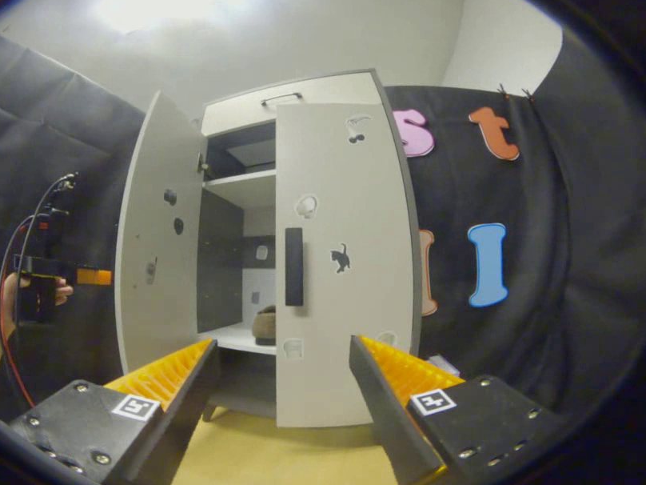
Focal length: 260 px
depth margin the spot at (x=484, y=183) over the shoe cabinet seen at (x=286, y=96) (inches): 7.7
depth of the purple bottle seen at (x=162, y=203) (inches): Not visible
